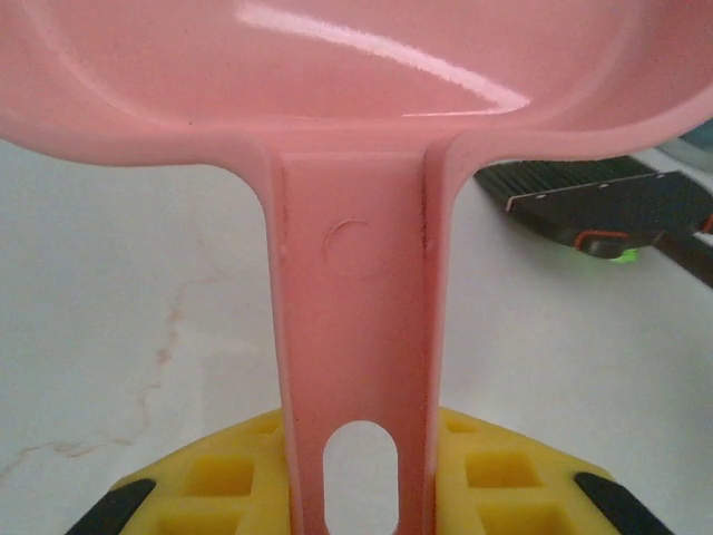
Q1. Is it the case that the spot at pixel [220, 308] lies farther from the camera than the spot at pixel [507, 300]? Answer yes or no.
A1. No

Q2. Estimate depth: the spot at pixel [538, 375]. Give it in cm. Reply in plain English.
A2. The camera is 26.6 cm from the spot at pixel [538, 375].

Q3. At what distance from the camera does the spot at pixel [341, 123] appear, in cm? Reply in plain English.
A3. Maybe 8.6 cm.

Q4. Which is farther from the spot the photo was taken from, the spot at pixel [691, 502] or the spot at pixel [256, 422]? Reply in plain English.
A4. The spot at pixel [691, 502], it's more distant.

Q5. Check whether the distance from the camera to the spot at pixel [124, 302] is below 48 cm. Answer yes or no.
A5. Yes

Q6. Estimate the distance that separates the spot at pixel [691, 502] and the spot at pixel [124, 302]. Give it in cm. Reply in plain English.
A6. Straight line: 33.8 cm.

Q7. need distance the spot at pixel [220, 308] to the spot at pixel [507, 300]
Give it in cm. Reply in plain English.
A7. I'd say 18.1 cm.

